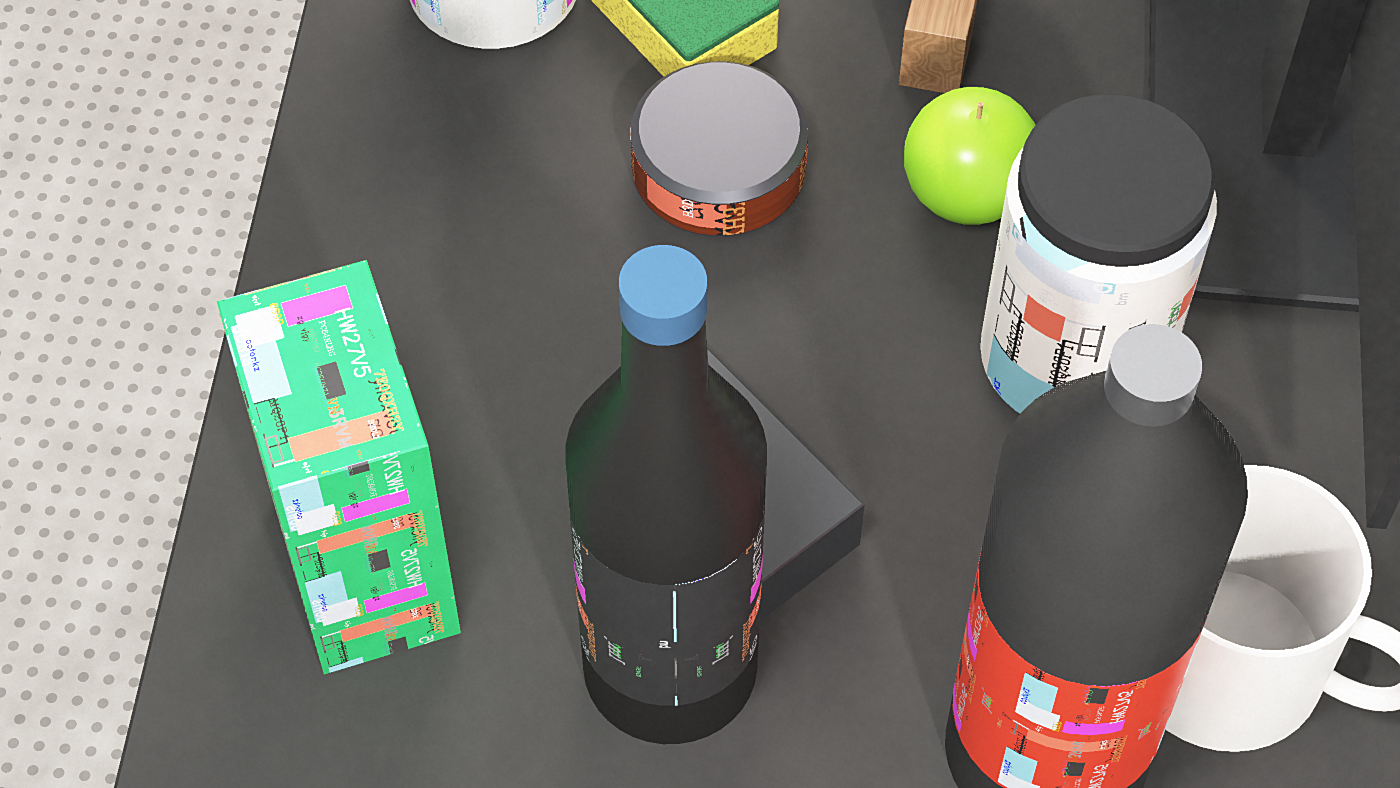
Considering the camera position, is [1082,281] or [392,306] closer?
[1082,281]

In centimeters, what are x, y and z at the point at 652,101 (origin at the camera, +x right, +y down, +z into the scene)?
(-2.3, -14.0, 126.3)

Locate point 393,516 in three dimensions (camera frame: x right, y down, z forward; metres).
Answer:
(-0.122, 0.049, 1.051)

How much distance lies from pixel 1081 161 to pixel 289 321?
0.336 meters

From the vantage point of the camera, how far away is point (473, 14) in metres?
1.295

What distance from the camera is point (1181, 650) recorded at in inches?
38.22

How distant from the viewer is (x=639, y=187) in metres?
1.267

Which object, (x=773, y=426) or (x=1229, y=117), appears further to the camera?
(x=1229, y=117)

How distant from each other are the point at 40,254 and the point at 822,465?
4.231ft

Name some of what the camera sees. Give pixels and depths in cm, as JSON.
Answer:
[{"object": "bottle", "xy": [1095, 573], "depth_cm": 90.5}, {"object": "mug", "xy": [1282, 605], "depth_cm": 115.9}]

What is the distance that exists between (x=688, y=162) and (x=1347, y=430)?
1.083 feet

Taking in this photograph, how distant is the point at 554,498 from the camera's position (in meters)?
1.191

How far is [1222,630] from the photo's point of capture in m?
1.152

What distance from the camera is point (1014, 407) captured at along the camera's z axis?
120.7 centimetres

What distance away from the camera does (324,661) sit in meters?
1.134

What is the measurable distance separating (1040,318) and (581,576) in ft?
0.792

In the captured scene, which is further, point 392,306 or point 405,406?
point 392,306

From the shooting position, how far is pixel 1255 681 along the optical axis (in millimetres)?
1067
